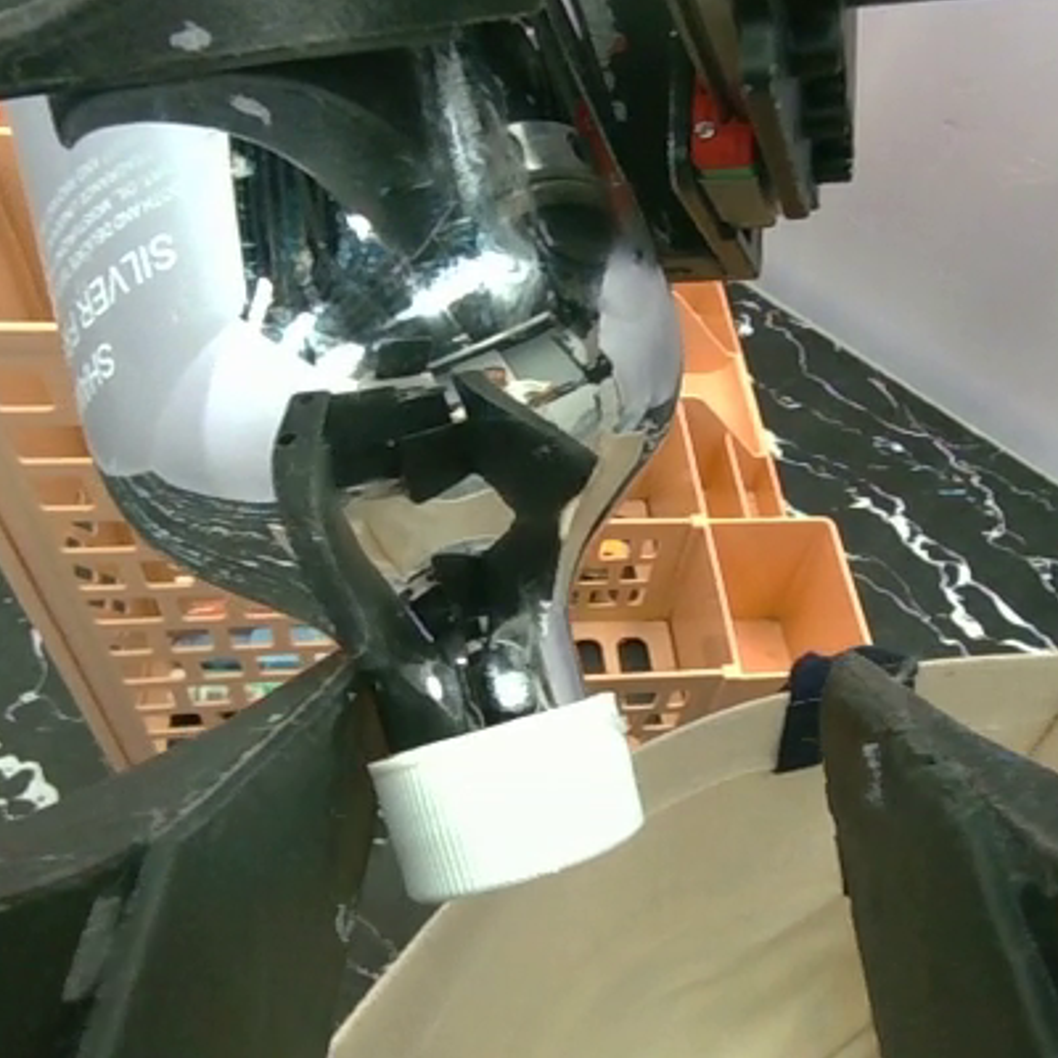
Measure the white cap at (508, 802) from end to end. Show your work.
Physical span ≈ 2.9 cm
Edge pixels: (389, 838), (630, 767)
Span in pixels = √((630 - 389)² + (838 - 767)²) = 251 px
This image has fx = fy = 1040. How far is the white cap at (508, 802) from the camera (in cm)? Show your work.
Depth = focal length · physical span / span in pixels = 1040 · 2.9 / 251 = 12.0 cm
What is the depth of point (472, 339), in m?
0.115
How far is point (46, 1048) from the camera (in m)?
0.062
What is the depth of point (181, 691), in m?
0.387
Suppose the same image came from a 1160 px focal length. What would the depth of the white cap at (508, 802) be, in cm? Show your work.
Depth = focal length · physical span / span in pixels = 1160 · 2.9 / 251 = 13.4 cm
